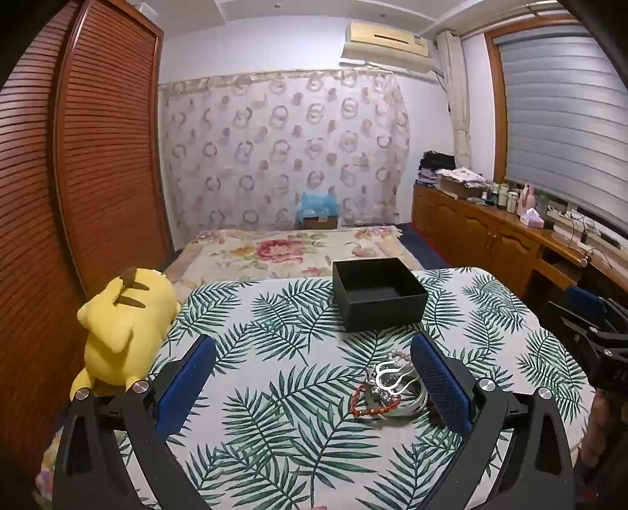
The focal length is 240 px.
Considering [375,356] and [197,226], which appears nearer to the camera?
[375,356]

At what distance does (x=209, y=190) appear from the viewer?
6.595 feet

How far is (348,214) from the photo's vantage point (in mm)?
2271

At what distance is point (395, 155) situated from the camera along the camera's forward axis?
6.679 ft

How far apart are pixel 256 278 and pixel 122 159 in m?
0.839

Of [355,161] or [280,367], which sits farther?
[355,161]

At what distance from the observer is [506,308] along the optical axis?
0.366 meters

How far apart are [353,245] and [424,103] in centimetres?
181.4

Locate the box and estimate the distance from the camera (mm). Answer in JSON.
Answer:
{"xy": [379, 292], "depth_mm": 440}

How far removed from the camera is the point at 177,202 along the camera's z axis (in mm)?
2004

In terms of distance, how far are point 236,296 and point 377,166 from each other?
2061 mm

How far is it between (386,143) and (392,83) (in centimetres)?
64.2

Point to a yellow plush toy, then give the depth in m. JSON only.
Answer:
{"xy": [126, 330], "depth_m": 0.428}

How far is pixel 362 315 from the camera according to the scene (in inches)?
13.15

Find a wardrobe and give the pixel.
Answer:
(79, 165)

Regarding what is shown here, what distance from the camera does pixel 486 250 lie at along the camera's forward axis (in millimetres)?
1324

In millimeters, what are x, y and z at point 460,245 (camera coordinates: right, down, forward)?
(1128, -165, 1618)

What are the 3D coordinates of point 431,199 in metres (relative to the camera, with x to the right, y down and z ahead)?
(1.062, -0.616, 1.948)

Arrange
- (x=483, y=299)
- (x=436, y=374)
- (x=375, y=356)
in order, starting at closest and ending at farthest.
1. (x=436, y=374)
2. (x=375, y=356)
3. (x=483, y=299)

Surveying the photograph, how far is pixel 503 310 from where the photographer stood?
0.362 meters
